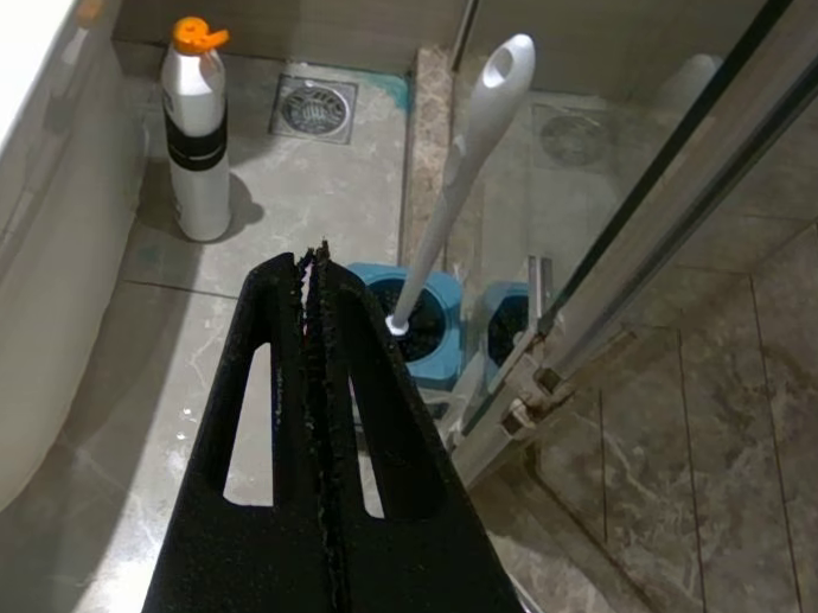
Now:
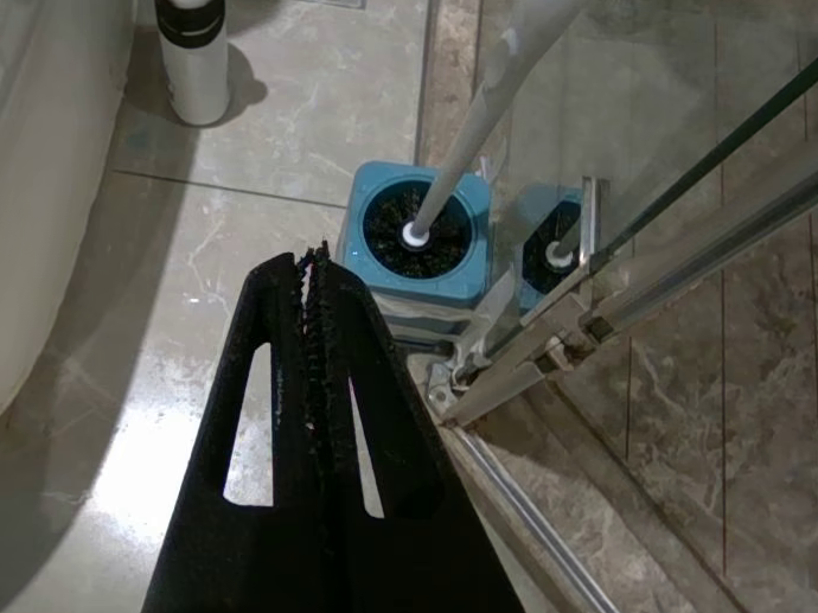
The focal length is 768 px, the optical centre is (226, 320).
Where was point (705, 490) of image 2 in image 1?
[684, 572]
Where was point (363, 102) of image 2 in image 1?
[349, 223]
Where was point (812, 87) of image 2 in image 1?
[672, 158]
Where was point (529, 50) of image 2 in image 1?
[476, 151]
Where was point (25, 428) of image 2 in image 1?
[36, 513]
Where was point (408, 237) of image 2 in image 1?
[390, 327]
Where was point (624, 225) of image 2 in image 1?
[562, 286]
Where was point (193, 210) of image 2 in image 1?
[197, 315]
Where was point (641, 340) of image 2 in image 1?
[612, 431]
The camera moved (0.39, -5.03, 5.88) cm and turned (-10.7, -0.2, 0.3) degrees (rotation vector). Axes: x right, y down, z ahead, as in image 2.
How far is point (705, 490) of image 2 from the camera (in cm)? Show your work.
Match in image 1: (684, 572)
Lens distortion: small
With the camera's turn undone = (684, 572) rotated by (10.7, 0.2, -0.3) degrees = (669, 419)
Shift in y = 419 - 490 = -71 px
Pixels from centre = 419 - 320 = 99 px
Depth = (focal length · move down - pixels from centre · move ahead) / shift = (768 · (-5.03) - 99 · 5.88) / (-71) = (-3863.04 - 582.12) / (-71) = -4445.16 / (-71) = 62.6 cm
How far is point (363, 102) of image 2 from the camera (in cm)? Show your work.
Match in image 1: (349, 223)
Lens distortion: small
With the camera's turn undone = (349, 223) rotated by (10.7, 0.2, -0.3) degrees = (356, 71)
Shift in y = 71 - 102 = -31 px
Pixels from centre = 71 - 320 = -249 px
Depth = (focal length · move down - pixels from centre · move ahead) / shift = (768 · (-5.03) - (-249) · 5.88) / (-31) = (-3863.04 - (-1464.12)) / (-31) = -2398.92 / (-31) = 77.4 cm
